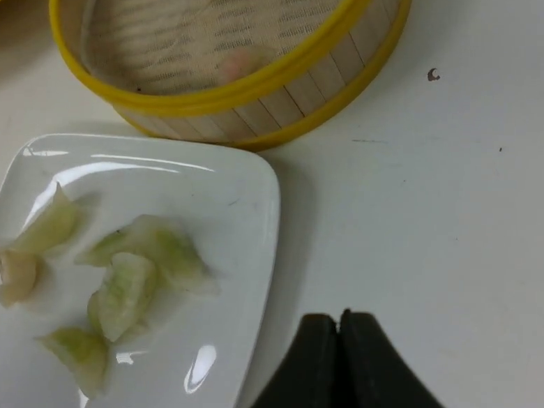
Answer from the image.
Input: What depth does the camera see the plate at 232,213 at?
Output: 428 mm or so.
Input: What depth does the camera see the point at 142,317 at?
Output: 420 mm or so.
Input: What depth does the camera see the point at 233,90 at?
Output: 385 mm or so.
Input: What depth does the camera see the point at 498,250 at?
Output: 361 mm or so.
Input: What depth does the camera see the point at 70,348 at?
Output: 423 mm or so.
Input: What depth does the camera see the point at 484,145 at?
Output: 388 mm or so.
